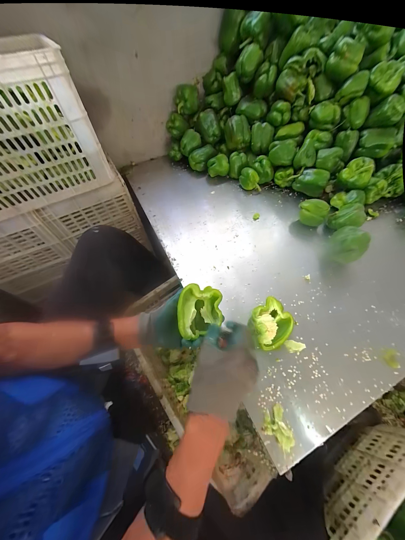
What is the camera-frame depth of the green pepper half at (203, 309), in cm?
39.5
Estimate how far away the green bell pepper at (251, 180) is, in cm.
73.8
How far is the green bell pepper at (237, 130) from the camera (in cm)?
77.8
